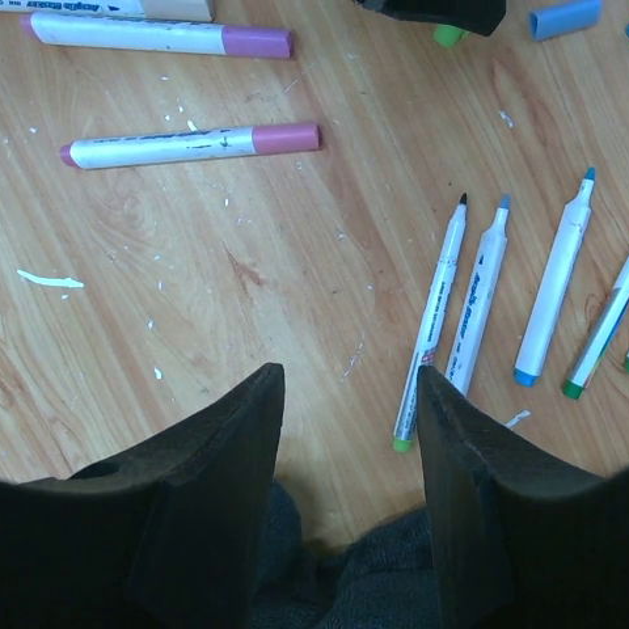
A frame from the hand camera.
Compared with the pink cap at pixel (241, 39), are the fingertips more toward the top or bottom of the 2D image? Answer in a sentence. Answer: The fingertips are nearer the bottom of the 2D image than the pink cap at pixel (241, 39).
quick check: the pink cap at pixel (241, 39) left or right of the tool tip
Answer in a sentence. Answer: To center on the pink cap at pixel (241, 39), the arm must translate left.
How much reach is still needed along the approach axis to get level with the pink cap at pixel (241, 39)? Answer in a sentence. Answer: To be level with the pink cap at pixel (241, 39), the gripper must still advance 16.2 cm.
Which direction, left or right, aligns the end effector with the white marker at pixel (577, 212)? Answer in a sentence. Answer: Relative to my fingers, the white marker at pixel (577, 212) is on my right.
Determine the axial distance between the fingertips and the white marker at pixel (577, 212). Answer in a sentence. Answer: Along where the gripper points, the separation between its tips and the white marker at pixel (577, 212) is 11.3 cm.
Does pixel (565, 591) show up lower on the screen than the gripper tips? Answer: Yes.
